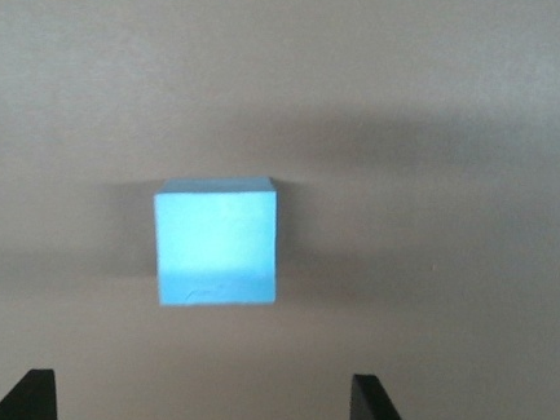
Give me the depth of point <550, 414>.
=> roughly 0.360 meters
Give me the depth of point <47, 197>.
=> roughly 0.297 meters
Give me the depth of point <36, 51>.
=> roughly 0.280 meters
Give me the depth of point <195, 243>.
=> roughly 0.252 meters
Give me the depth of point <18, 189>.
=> roughly 0.295 meters
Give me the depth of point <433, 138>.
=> roughly 0.314 meters
